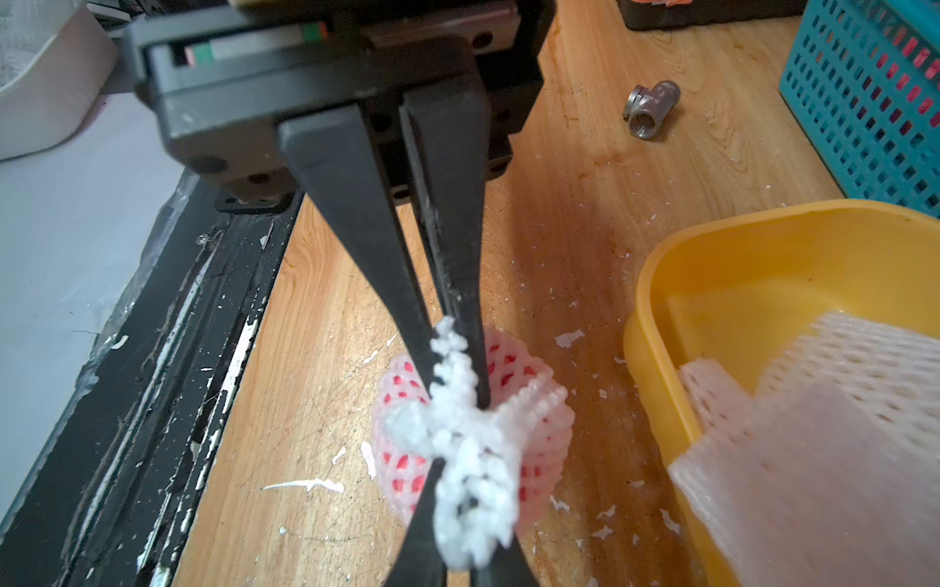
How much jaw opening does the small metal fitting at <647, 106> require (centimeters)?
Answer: 3.5 cm
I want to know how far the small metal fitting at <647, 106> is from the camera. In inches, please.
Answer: 11.3 in
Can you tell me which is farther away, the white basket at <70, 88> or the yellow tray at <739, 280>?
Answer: the white basket
